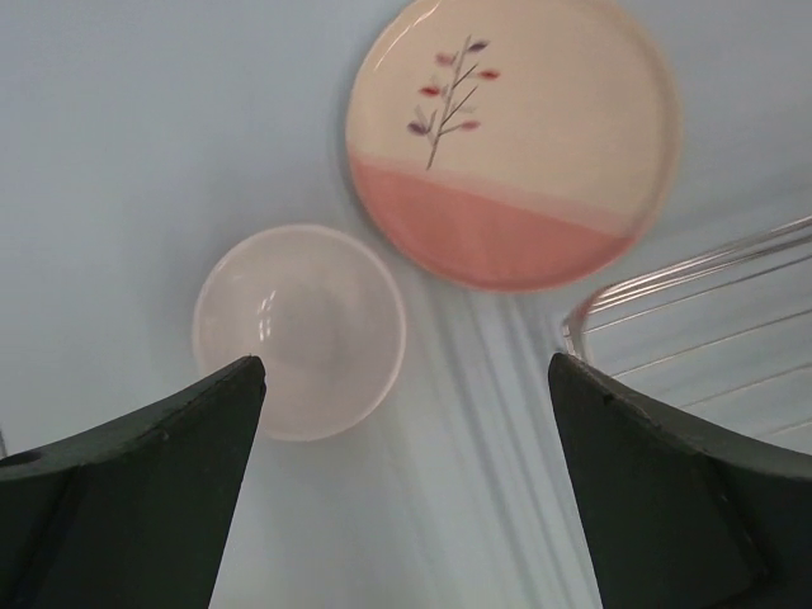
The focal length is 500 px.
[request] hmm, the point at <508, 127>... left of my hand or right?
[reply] Right.
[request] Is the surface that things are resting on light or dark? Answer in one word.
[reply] Light
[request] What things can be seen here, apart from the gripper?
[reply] A patterned plate, a whitish round dish, a wire rack
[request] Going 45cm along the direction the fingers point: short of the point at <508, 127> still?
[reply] No.
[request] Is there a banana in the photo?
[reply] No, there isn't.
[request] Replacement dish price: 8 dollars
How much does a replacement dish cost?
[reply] 8 dollars
